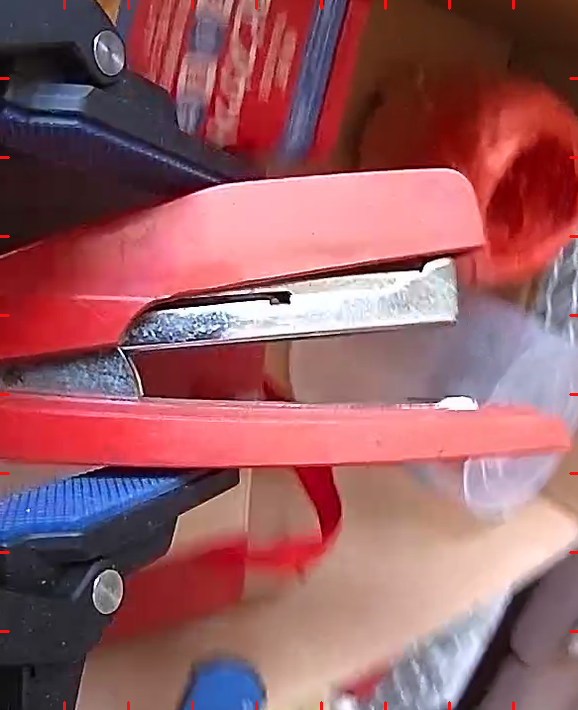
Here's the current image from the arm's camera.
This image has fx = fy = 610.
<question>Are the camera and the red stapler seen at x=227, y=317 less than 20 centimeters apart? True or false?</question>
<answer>true</answer>
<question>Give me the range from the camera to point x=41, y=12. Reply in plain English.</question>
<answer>From the viewpoint of this photo, point x=41, y=12 is 6.4 centimeters away.</answer>
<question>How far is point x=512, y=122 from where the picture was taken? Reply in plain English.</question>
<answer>In camera coordinates, point x=512, y=122 has a depth of 20.7 centimeters.</answer>
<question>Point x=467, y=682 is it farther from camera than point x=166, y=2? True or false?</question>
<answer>true</answer>
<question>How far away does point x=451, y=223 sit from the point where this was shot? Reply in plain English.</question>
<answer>From the viewpoint of this photo, point x=451, y=223 is 11.5 centimeters away.</answer>
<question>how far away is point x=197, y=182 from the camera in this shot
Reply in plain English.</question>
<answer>Seen from the camera, point x=197, y=182 lies at a depth of 10.6 centimeters.</answer>
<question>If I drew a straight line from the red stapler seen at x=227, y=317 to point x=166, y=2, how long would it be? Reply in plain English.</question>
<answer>The direct distance between the red stapler seen at x=227, y=317 and point x=166, y=2 works out to 9.0 centimeters.</answer>
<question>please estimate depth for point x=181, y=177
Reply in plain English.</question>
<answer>The scene depth at point x=181, y=177 is 10.2 centimeters.</answer>
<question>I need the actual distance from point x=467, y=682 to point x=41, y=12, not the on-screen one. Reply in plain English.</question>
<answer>A string stretched from point x=467, y=682 to point x=41, y=12 would measure 154.3 centimeters.</answer>
